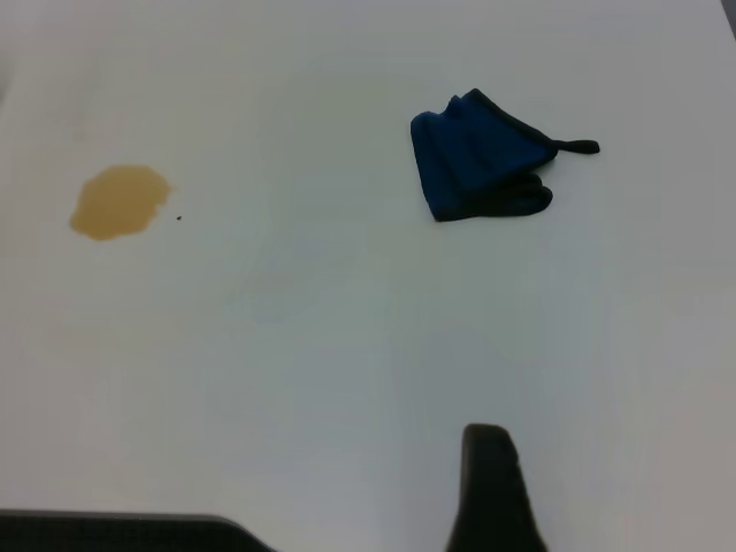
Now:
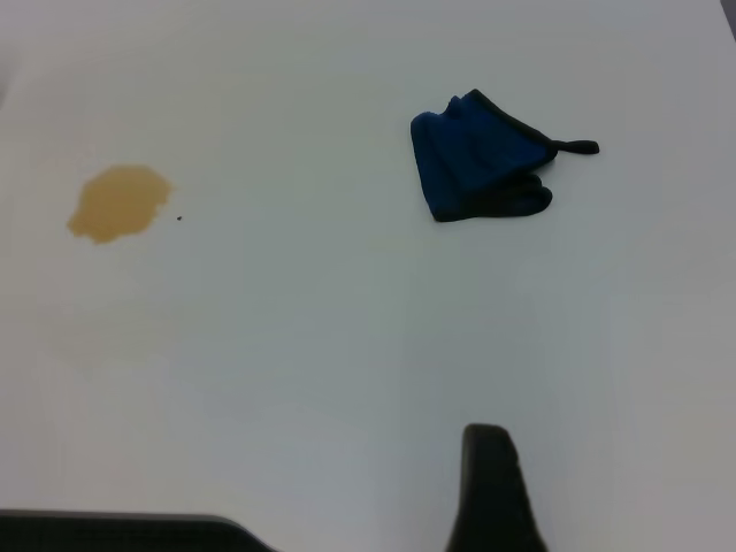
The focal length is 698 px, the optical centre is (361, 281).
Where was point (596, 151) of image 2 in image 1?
[596, 150]
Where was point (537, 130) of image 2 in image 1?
[538, 130]
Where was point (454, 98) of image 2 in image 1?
[454, 97]
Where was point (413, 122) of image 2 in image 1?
[413, 122]
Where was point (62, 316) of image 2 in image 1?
[62, 316]
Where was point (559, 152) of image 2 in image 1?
[559, 151]
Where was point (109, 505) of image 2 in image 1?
[109, 505]
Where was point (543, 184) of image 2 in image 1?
[543, 184]
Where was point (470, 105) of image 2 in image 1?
[471, 104]
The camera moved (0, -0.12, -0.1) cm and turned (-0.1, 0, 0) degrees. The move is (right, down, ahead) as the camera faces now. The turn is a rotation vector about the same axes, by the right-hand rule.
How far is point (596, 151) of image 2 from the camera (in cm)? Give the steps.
Same point in image 1: (596, 150)
Lens distortion: small
With the camera's turn undone = (596, 150) rotated by (0.1, 0, 0) degrees = (596, 149)
Disparity in y = 149 − 151 = -2 px, too small to triangulate
Depth by eye ≈ 62.0 cm
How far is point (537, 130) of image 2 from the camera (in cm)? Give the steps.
Same point in image 1: (538, 130)
Lens distortion: small
With the camera's turn undone = (538, 130) rotated by (0.1, 0, 0) degrees = (538, 129)
Disparity in x = 538 − 537 = 1 px, too small to triangulate
Depth by eye ≈ 63.0 cm
